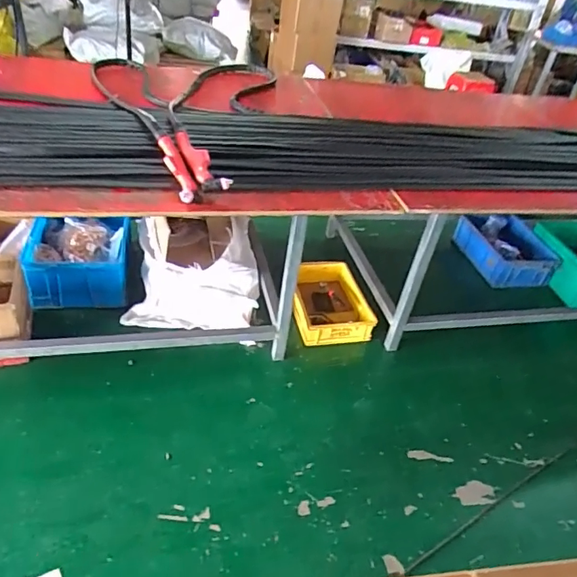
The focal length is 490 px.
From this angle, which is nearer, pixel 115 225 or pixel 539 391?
pixel 539 391

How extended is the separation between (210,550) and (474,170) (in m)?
1.377

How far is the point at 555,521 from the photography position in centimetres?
146.9

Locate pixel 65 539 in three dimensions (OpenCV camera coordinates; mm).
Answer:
(-586, 662, 1292)

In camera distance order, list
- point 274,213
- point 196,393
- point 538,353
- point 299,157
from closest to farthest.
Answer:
point 274,213
point 299,157
point 196,393
point 538,353

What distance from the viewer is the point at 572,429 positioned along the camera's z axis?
1.754 meters

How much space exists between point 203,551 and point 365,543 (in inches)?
17.77

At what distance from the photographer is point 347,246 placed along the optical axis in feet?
8.534

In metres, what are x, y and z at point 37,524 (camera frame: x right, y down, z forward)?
(-0.665, 0.625, 1.302)

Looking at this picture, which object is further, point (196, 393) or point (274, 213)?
point (196, 393)

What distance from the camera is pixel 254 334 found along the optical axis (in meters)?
1.796

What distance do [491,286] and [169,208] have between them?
69.41 inches

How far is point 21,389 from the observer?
1.676 metres

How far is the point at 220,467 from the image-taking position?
154.4 cm

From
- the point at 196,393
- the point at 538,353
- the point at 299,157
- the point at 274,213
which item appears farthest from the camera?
the point at 538,353

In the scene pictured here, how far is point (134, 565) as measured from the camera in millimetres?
1287

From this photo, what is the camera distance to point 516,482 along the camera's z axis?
1.570 m

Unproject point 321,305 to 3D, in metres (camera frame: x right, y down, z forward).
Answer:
(0.151, 0.076, 2.235)

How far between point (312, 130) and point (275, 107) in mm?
326

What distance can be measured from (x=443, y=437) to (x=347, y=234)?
1.187 m

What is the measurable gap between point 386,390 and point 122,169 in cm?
118.9

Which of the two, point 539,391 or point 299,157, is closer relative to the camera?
point 299,157

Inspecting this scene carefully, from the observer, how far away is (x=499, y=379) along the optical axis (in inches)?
75.58
